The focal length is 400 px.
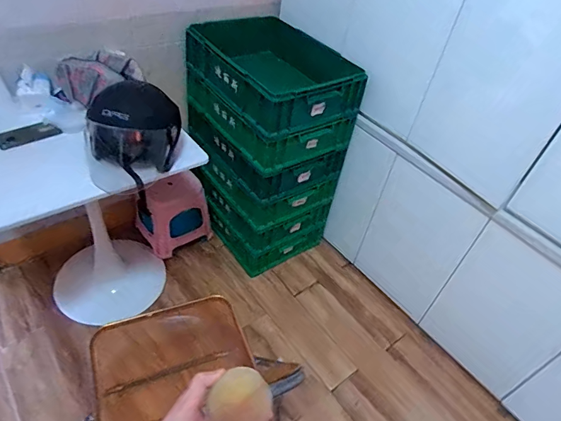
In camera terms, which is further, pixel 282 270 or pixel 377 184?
pixel 282 270

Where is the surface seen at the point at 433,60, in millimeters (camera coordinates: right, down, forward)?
(478, -468, 1243)

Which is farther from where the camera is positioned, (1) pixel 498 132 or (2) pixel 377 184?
(2) pixel 377 184

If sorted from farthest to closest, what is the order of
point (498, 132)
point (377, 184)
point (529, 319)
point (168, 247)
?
point (168, 247), point (377, 184), point (529, 319), point (498, 132)

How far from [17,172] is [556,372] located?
5.833ft

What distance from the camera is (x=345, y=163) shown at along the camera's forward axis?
165.3 cm

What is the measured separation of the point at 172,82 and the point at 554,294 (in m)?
1.496

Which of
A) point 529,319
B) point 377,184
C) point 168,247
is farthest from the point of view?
point 168,247

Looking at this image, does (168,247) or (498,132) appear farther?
(168,247)

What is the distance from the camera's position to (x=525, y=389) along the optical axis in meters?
1.355

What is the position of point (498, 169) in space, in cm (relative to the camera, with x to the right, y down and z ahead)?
(65.4, -12.4, 119.4)

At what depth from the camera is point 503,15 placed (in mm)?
1064

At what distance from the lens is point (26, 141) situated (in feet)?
3.744

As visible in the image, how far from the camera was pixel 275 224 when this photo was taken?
1.618 meters

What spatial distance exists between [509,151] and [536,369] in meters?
0.740

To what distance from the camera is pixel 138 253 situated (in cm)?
174.6

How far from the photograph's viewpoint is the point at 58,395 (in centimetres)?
135.2

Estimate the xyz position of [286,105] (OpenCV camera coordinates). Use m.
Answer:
(0.019, -0.325, 1.234)

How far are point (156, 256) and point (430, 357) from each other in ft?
4.006

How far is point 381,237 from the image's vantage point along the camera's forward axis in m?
1.662

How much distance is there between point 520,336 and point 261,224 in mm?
994

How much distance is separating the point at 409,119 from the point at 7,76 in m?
1.263

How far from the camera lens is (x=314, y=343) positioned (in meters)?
1.596
